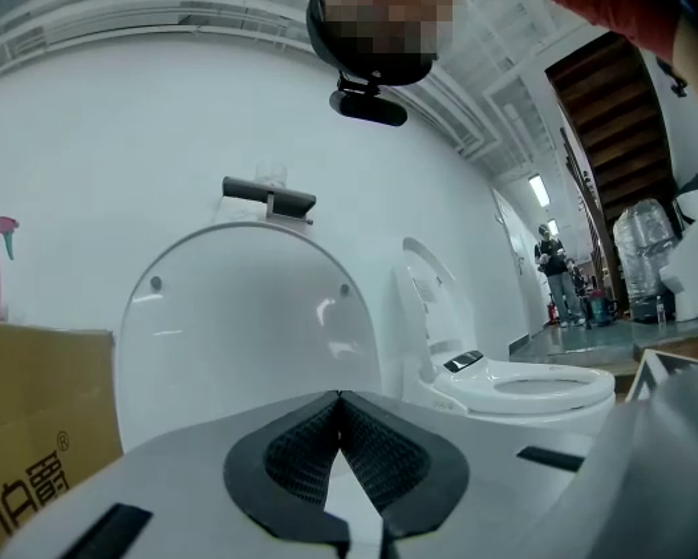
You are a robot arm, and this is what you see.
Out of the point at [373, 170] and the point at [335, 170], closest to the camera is the point at [335, 170].
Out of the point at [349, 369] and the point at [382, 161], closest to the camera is the point at [349, 369].
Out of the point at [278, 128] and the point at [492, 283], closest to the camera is the point at [278, 128].
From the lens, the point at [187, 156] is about 0.54 m away.
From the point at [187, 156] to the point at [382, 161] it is 1.02 m.
